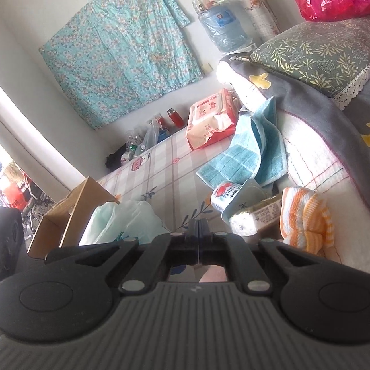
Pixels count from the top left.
Q: Taking the white blanket at pixel column 332, row 159 as the reference, how far behind it is the point at column 138, row 142 in depth in cm? A rough figure will do.
A: 197 centimeters more distance.
Q: Please report the distance between the lens and the white plastic bag at pixel column 124, row 219. Answer in cm. A rough figure will do.
A: It's roughly 33 centimeters from the lens.
Q: Quick one: depth of the point at column 84, row 44 in cm? A rough figure will do.
A: 160 centimeters.
Q: Please identify which of the point at column 223, row 350 and the point at column 131, row 34 is nearest the camera.
A: Closer: the point at column 223, row 350
Q: What distance is the point at column 210, row 46 from the camera at in cm? A rough figure will do.
A: Approximately 168 centimeters.
Q: Give me the direct distance from the white plastic bag at pixel column 124, row 219 to the white blanket at pixel column 332, row 159. Answer in cm. A rough figure will do.
A: Straight line: 30 centimeters.
